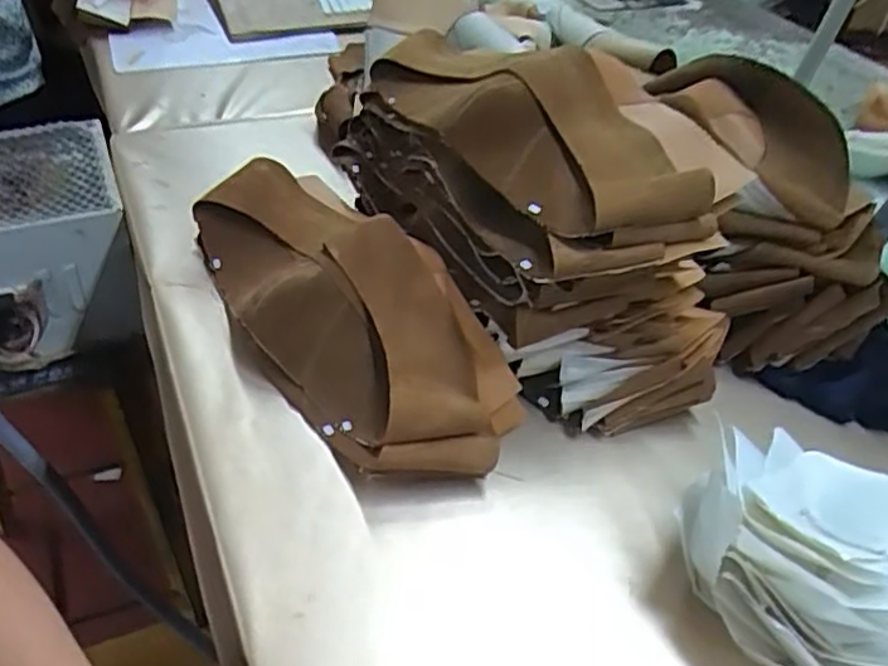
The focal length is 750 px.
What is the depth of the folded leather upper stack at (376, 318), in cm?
57.8
